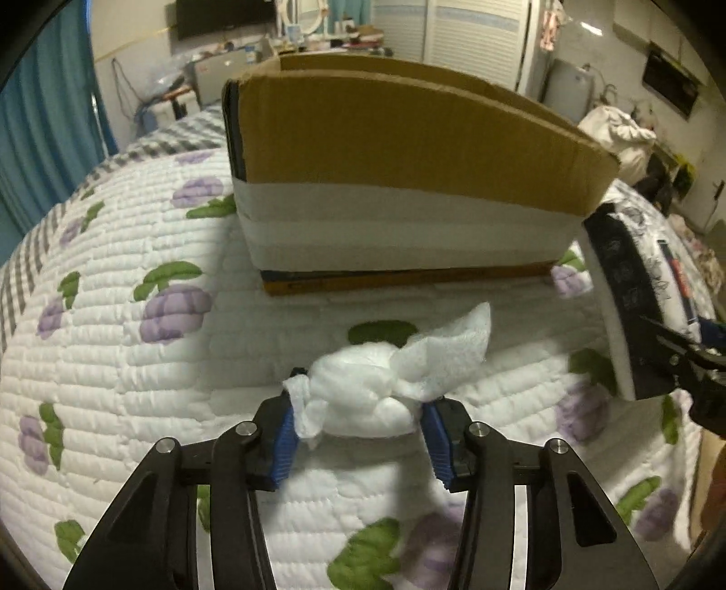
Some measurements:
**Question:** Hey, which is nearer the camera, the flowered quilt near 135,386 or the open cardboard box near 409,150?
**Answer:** open cardboard box

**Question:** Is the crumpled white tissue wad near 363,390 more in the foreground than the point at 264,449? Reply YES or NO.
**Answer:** NO

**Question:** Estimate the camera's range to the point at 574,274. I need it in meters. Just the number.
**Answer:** 0.178

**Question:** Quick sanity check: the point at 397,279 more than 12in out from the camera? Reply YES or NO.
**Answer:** NO

